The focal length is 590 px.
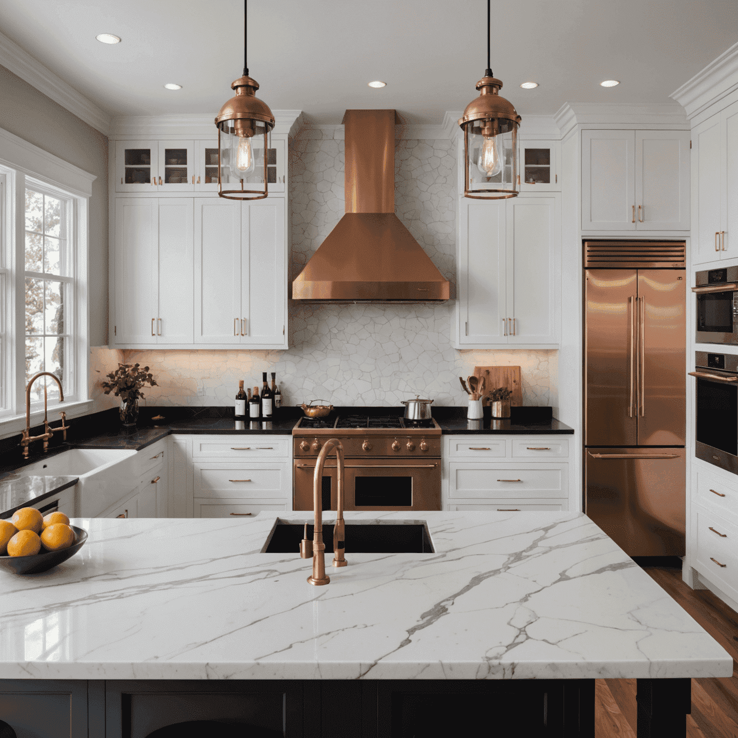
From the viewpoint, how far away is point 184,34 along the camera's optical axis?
294 centimetres

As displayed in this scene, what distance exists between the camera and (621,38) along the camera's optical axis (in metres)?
2.97

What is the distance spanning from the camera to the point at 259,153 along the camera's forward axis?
1.56 meters

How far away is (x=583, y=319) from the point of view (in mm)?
3852

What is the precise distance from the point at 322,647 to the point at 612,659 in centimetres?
56

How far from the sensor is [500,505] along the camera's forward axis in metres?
3.88

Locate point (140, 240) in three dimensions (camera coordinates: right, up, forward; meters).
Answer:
(-1.58, 0.88, 4.11)

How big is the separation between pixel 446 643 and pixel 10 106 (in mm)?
3295

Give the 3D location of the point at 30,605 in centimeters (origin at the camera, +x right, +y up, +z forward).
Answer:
(-77, -54, 135)

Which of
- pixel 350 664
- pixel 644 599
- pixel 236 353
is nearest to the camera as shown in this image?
pixel 350 664

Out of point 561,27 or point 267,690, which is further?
point 561,27

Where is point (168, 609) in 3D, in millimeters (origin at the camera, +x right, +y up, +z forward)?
(-447, -538, 1327)

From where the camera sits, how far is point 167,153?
4.12 meters

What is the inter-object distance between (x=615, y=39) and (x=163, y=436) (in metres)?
3.37

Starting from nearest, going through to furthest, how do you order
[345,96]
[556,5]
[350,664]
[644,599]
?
1. [350,664]
2. [644,599]
3. [556,5]
4. [345,96]

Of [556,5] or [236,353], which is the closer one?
[556,5]

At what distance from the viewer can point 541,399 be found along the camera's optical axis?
176 inches

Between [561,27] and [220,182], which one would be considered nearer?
[220,182]

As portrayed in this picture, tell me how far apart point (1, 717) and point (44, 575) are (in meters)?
0.32

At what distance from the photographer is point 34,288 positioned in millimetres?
3467

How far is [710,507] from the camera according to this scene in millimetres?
3463

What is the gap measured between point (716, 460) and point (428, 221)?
7.96 ft

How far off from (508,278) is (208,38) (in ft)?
7.67
